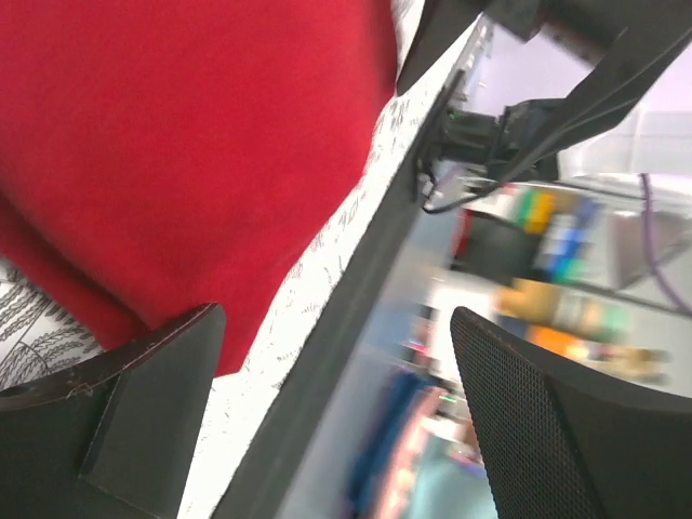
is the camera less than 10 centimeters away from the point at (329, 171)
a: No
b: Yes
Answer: a
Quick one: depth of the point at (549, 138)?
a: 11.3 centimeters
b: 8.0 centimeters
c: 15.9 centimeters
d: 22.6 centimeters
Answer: d
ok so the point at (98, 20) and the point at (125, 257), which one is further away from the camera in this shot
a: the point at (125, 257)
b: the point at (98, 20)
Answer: a
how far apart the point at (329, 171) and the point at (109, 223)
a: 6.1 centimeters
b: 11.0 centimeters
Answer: b
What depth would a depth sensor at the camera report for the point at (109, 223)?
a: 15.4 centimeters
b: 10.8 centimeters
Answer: b
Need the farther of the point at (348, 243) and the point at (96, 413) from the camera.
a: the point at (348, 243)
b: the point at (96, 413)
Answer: a
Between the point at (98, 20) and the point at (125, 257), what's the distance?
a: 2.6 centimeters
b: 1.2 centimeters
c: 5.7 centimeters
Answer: c
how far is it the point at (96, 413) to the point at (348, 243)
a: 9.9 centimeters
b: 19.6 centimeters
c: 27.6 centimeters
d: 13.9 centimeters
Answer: c
